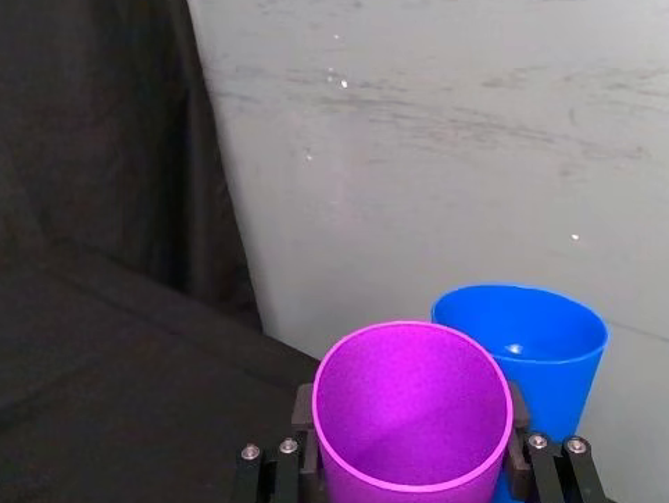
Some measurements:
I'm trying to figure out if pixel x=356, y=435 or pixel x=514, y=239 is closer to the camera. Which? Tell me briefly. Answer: pixel x=356, y=435
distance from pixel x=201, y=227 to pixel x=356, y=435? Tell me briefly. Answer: Around 0.808 m.
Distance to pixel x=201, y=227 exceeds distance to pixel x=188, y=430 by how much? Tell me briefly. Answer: Roughly 0.519 m farther from the camera.
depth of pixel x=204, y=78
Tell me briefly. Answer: Close to 0.898 m.
